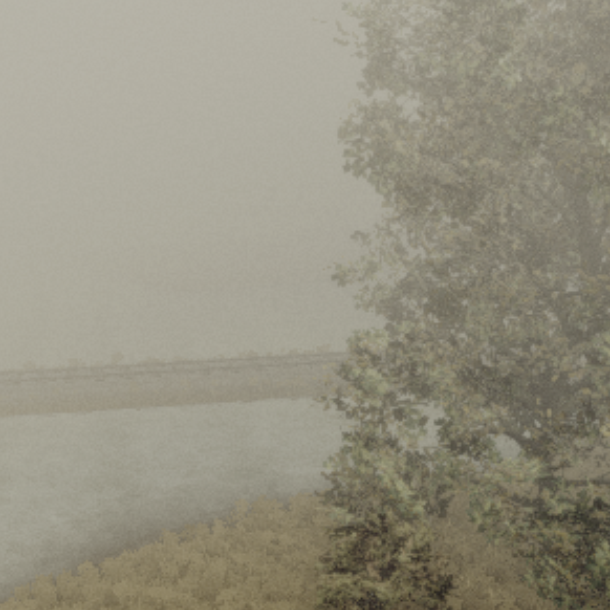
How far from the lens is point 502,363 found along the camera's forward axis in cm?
1847

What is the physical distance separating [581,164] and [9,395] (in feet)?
84.2

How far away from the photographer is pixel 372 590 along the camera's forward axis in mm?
14713

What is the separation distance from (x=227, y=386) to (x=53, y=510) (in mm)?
13336

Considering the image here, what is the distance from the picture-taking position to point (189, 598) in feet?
52.8

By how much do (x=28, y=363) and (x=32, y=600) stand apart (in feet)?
71.4

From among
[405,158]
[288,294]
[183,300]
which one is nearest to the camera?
[405,158]

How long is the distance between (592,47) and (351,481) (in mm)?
10926

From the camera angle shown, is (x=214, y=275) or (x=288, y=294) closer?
(x=288, y=294)

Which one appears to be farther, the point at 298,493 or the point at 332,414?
the point at 332,414

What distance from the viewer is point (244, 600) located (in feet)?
53.2

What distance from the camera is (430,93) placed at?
15904 mm

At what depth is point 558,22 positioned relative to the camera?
13592 millimetres

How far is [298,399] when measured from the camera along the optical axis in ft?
109

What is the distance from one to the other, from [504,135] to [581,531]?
324 inches

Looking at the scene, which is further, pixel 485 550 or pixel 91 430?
pixel 91 430

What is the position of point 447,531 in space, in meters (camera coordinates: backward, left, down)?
(-20.20, -3.96, 6.63)

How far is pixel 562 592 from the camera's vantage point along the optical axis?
15263 mm

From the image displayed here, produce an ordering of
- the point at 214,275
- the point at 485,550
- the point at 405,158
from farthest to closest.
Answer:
1. the point at 214,275
2. the point at 485,550
3. the point at 405,158
